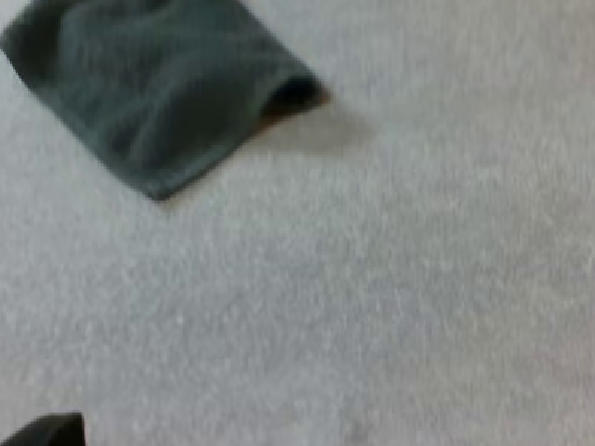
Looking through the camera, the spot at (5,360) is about 36.9 centimeters away.
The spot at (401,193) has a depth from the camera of 37.9 centimeters.
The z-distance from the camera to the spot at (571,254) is 34.3 centimeters.
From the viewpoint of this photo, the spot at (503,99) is 39.7 centimeters away.
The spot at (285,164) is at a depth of 40.2 centimeters.
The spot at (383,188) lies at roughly 38.2 centimeters from the camera.
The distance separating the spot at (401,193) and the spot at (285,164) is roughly 5.6 centimeters.
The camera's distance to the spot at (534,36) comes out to 41.5 centimeters.
